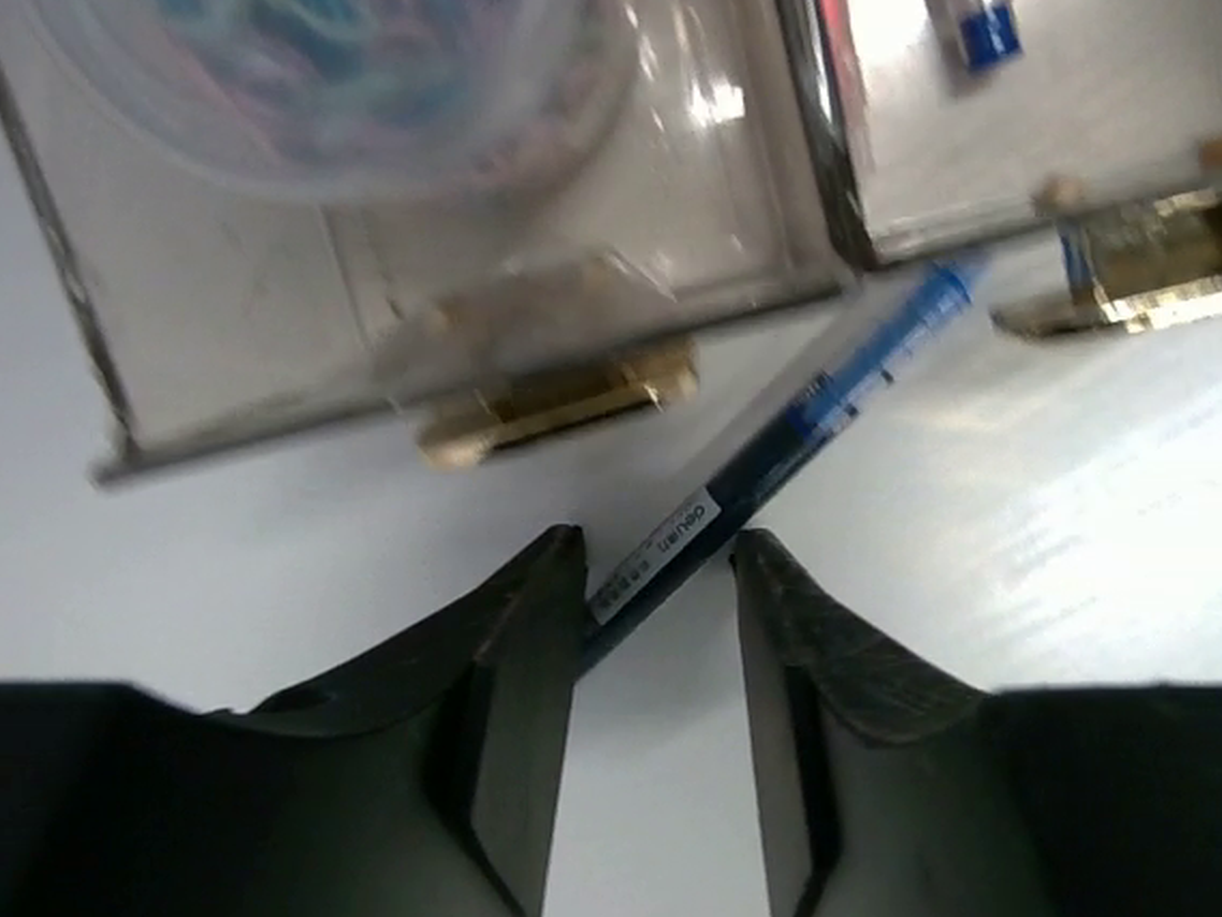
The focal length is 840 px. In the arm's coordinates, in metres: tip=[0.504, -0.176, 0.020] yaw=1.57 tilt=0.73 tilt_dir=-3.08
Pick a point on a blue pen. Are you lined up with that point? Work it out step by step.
Blue pen: pixel (709, 520)
Where the gripper would land if lowered straight down: (656, 543)
Offset right in the picture ~ 0.009 m
Offset up in the picture ~ 0.006 m
Picture right, in the arm's axes = (cos(yaw), sin(yaw)) = (cos(1.57), sin(1.57)) = (0.001, 1.000)
Picture up, in the arm's axes = (-sin(yaw), cos(yaw)) = (-1.000, 0.001)
Move = offset right * picture right + offset up * picture up = 0.009 * (0.001, 1.000) + 0.006 * (-1.000, 0.001) = (-0.006, 0.009) m
Goal = tip + move = (0.504, -0.176) + (-0.006, 0.009) = (0.498, -0.167) m
Length of the move = sqrt((-0.006)**2 + 0.009**2) = 0.011 m
Lined up (within 0.02 m)? 0.011 < 0.02, so yes
